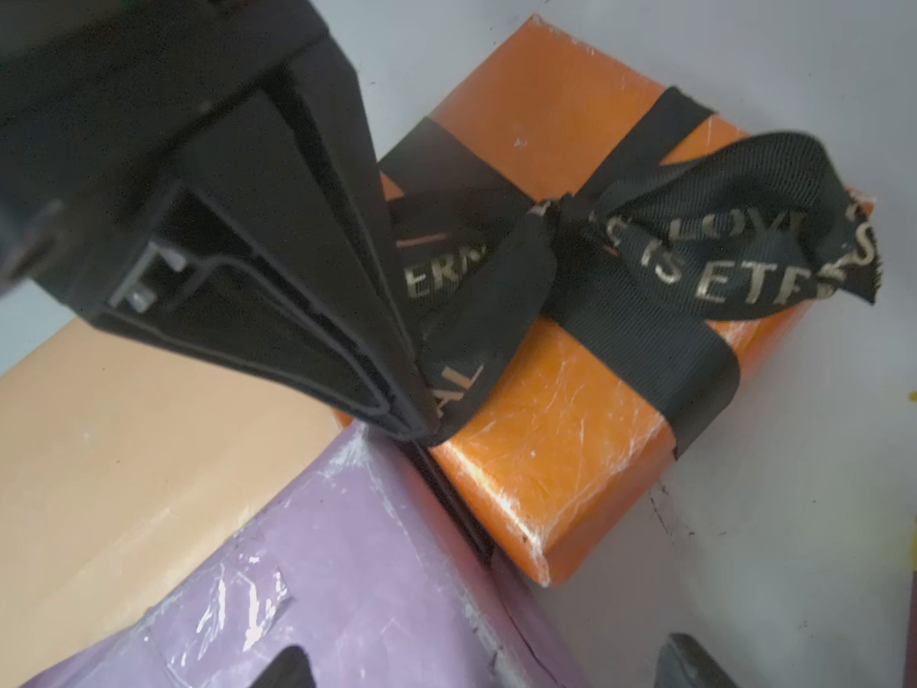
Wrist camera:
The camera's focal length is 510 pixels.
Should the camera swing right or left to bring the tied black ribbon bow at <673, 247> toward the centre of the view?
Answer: Right.
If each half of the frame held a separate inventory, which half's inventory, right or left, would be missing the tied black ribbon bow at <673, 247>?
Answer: Left.
